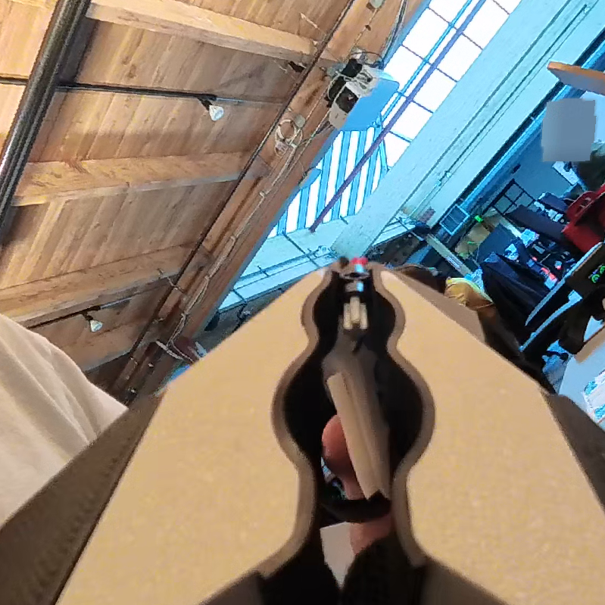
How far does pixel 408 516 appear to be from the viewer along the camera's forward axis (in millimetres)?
73

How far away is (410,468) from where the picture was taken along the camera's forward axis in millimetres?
80

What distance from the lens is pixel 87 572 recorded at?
0.228 feet

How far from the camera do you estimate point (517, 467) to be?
0.078 metres
